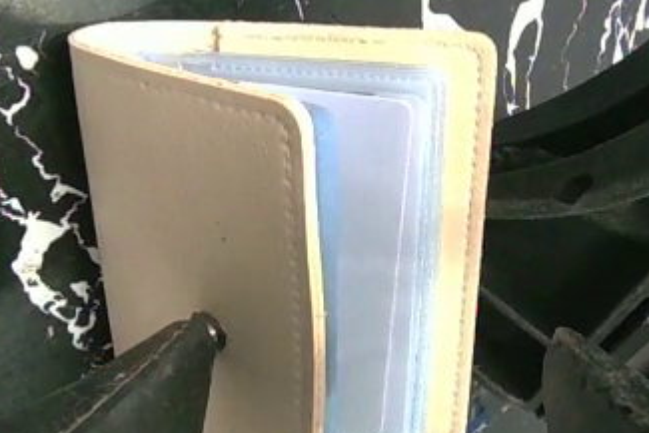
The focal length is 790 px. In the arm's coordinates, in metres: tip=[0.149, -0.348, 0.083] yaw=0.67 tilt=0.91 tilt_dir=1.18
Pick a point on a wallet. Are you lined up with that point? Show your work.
Wallet: pixel (290, 172)
Where the gripper would land if it went straight down: (165, 234)
Offset right in the image ~ -0.012 m (measured parallel to the ground, though from here the point appears right of the landing spot)
Offset up in the image ~ 0.036 m
Image right, in the arm's axes = (cos(yaw), sin(yaw)) = (cos(0.67), sin(0.67)) = (0.784, 0.621)
Image up, in the arm's axes = (-sin(yaw), cos(yaw)) = (-0.621, 0.784)
Move = offset right * image right + offset up * image up = -0.012 * (0.784, 0.621) + 0.036 * (-0.621, 0.784) = (-0.032, 0.021) m
Target = tip + move = (0.149, -0.348) + (-0.032, 0.021) = (0.117, -0.327) m
Distance to move = sqrt((-0.032)**2 + 0.021**2) = 0.038 m
Lined up (within 0.02 m)? 0.038 >= 0.02, so no
